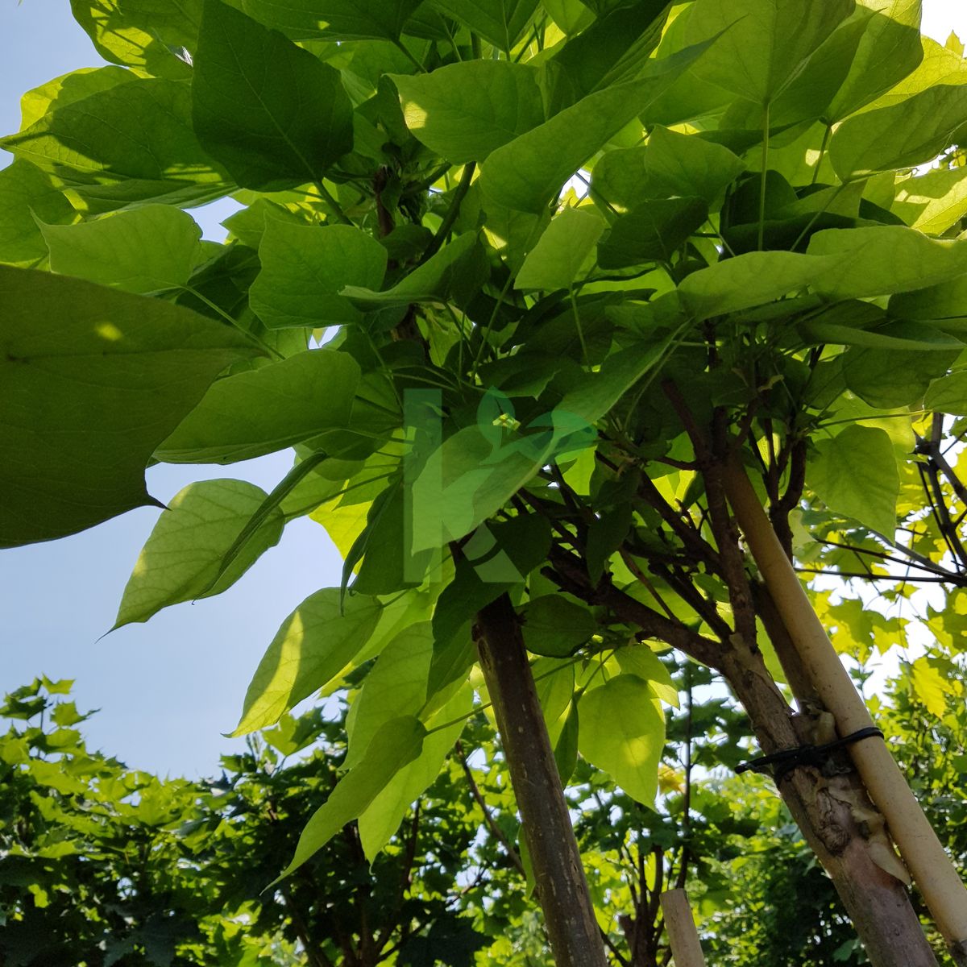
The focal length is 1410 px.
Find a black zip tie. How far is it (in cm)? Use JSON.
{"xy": [803, 756], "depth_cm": 101.1}
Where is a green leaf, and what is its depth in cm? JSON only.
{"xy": [574, 137], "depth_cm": 89.3}
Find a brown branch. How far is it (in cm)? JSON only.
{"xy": [630, 610], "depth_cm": 113.1}
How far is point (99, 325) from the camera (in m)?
0.728
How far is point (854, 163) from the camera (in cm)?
99.9
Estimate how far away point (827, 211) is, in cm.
99.1
